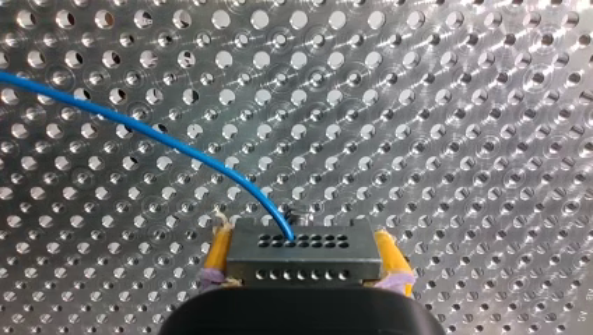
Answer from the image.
Prompt: how far is it the spot at column 568, row 215 to the spot at column 91, row 246
I need it in meters.
Response: 0.303 m

Prompt: What's the z-distance of the spot at column 311, row 123 from the camera? I need it in meters.
Response: 0.237 m

Prompt: What's the camera's distance to the spot at column 365, row 122? I need it in meters.
Response: 0.239 m

Prompt: Please verify whether the lens is less than 0.15 m from the spot at column 91, row 246. Write 1 for yes and 0 for no.
Response: 0

Prompt: Give me the depth of the spot at column 448, row 265. I need it in meters.
Response: 0.286 m

Prompt: Guess how far the spot at column 409, row 78 is from the lens. I need it in meters.
Response: 0.229 m

